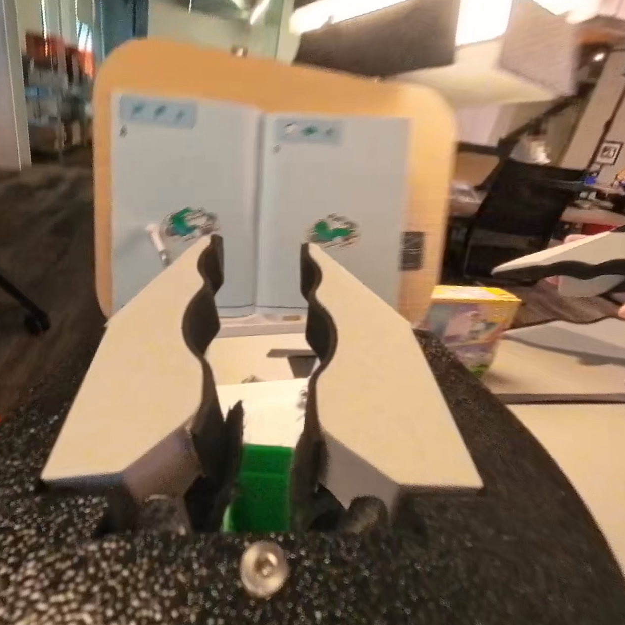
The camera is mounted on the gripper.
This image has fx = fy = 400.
Taking depth into account, the wooden stand seen at column 429, row 144 and the yellow lego box seen at column 465, row 316 are 260 millimetres apart.
Between the yellow lego box seen at column 465, row 316 and the spot at column 351, row 169, the more distant from the lens is the yellow lego box seen at column 465, row 316.
Between the open instruction booklet seen at column 184, row 170 and the spot at column 46, row 83, the one that lies farther from the camera is the spot at column 46, row 83.
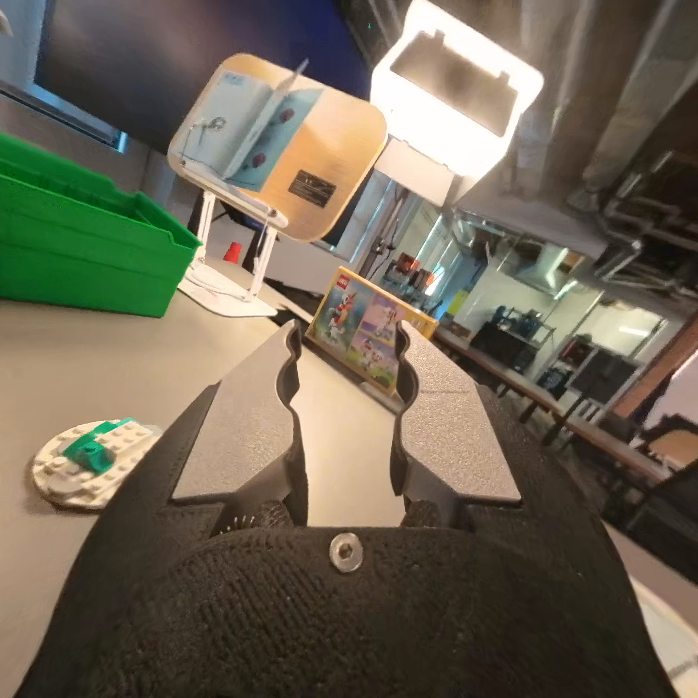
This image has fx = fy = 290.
Taking depth into account, the round white lego plate seen at column 77, row 470 and the bright lamp seen at column 453, row 98 are 541 millimetres apart.
Between the round white lego plate seen at column 77, row 470 and the wooden stand seen at column 321, row 170, the more distant from the lens is the wooden stand.
Between the lego set box seen at column 372, row 332 and the spot at column 641, row 338, the one that lies farther from the camera is the spot at column 641, row 338.
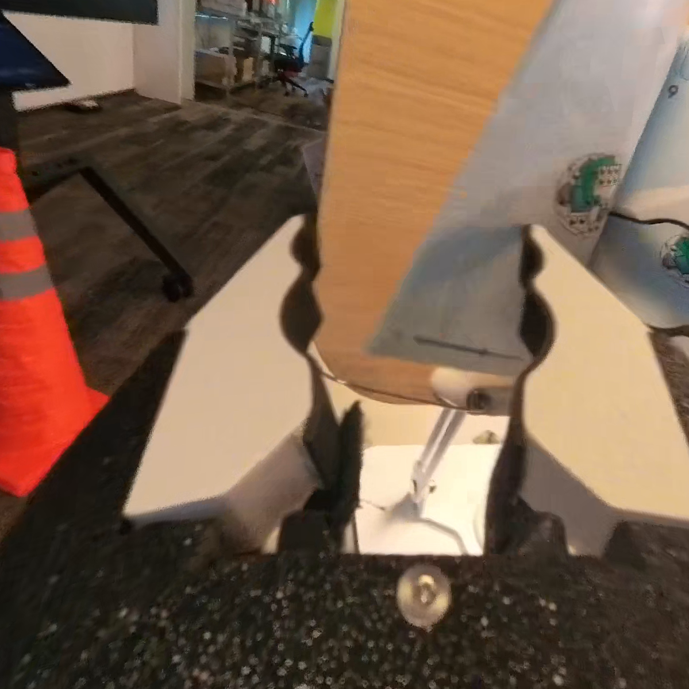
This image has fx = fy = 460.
Taking depth into account, the tilted wooden panel seen at column 439, row 55 and the dark floor seen at column 201, row 174 are 3134 millimetres apart.
Between the tilted wooden panel seen at column 439, row 55 and the dark floor seen at column 201, row 174, the more distant from the lens is the dark floor.
Between the orange traffic cone seen at column 16, row 293 and the spot at column 423, row 272, the one that lies farther from the camera is the orange traffic cone seen at column 16, row 293.
